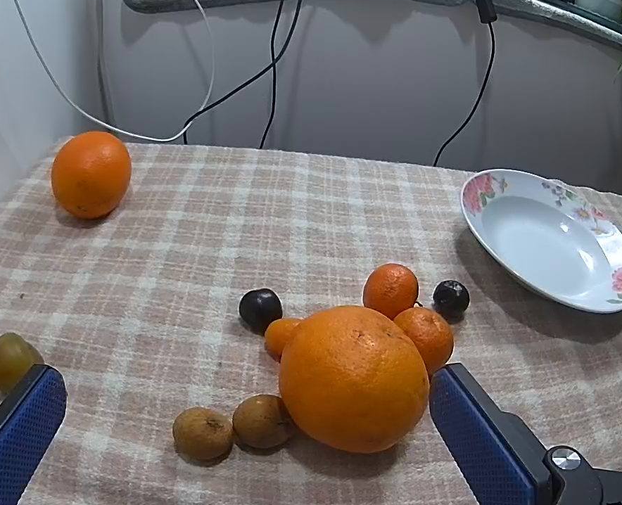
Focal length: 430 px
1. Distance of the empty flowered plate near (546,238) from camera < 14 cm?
No
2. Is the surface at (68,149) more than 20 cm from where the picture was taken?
Yes
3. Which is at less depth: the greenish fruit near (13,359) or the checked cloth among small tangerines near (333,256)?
The greenish fruit
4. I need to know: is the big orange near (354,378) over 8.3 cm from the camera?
Yes
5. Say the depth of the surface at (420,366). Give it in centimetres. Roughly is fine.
Around 18 cm
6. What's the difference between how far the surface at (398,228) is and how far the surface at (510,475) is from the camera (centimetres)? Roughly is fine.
Around 27 cm
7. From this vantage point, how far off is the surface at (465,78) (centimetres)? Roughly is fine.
Around 52 cm
